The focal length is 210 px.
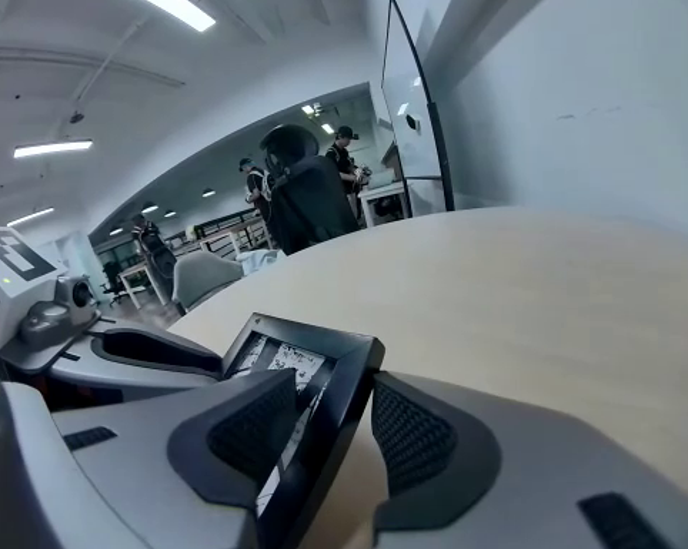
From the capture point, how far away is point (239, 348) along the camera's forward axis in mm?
139

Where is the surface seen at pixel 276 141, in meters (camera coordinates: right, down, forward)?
(-0.240, -0.472, 0.664)

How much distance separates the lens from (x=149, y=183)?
288.2cm

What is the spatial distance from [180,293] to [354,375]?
124.5 centimetres

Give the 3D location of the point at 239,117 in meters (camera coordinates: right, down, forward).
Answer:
(-1.470, -2.202, 2.395)

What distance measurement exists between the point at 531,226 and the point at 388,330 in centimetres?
40.1

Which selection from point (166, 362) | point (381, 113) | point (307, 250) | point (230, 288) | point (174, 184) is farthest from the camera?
point (174, 184)

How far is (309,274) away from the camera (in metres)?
0.438

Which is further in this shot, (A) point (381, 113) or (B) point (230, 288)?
(A) point (381, 113)

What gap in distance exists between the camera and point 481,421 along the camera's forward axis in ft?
0.192

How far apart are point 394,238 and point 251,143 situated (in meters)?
4.384

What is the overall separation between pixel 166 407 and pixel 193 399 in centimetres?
1.1

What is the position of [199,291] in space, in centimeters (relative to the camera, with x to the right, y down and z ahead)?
(-85.5, 11.0, 112.5)

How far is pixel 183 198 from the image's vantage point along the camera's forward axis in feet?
13.304

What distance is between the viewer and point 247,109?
2336 millimetres

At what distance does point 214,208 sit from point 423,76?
15.735 ft

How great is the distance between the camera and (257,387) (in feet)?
0.271

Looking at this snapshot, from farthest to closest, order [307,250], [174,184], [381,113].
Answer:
1. [174,184]
2. [381,113]
3. [307,250]

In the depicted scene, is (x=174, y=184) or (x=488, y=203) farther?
(x=174, y=184)

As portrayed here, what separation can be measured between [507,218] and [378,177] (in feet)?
7.948

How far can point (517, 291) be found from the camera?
8.41 inches

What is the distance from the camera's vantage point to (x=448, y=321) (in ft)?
0.696

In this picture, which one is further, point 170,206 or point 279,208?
point 170,206
